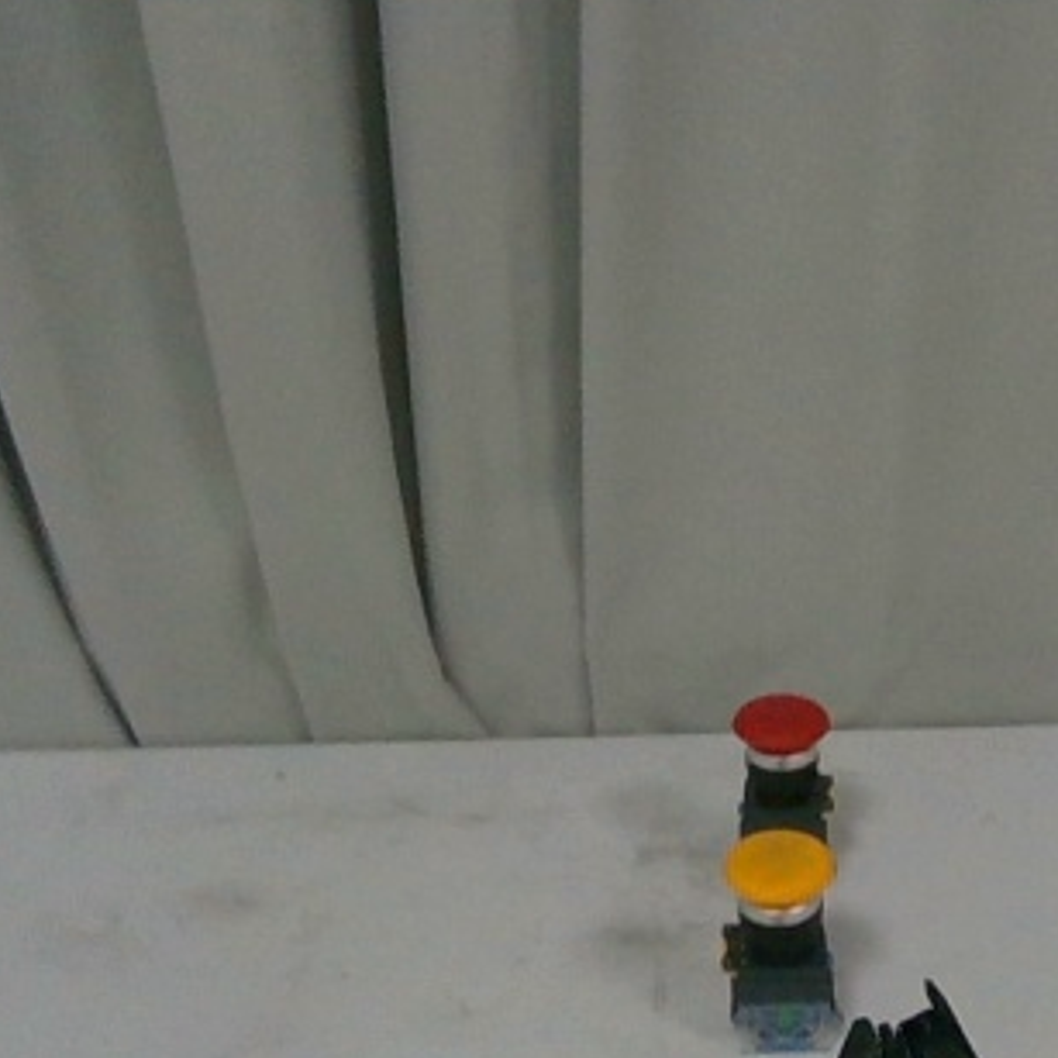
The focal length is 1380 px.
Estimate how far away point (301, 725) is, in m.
0.663
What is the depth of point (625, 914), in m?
0.555
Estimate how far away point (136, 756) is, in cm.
66.8
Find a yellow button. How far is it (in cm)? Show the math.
Location: (777, 866)
Endpoints: (725, 870), (832, 870)
Apparent size = 832 − 725 = 107 px
True size ≈ 3.5 cm
Depth = focal length × true size / apparent size = 1380 × 3.5 / 107 = 45.1 cm
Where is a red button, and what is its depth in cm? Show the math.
Location: (777, 721)
Endpoints: (735, 725), (828, 725)
Apparent size = 828 − 735 = 93 px
True size ≈ 3.6 cm
Depth = focal length × true size / apparent size = 1380 × 3.6 / 93 = 53.4 cm
